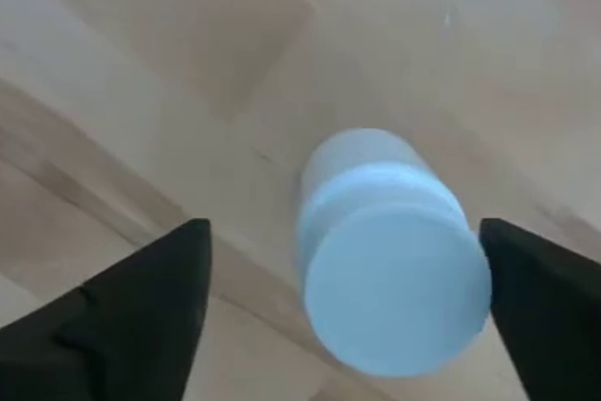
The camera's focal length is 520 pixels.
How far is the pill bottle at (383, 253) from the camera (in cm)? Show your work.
True size ≈ 3.4 cm
Edge pixels: (297, 253), (484, 253)
Size in the image = 484 − 297 = 187 px
Depth = focal length × true size / size in the image = 520 × 3.4 / 187 = 9.5 cm
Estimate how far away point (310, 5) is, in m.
0.155
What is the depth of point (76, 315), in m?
0.064
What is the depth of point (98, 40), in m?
0.158
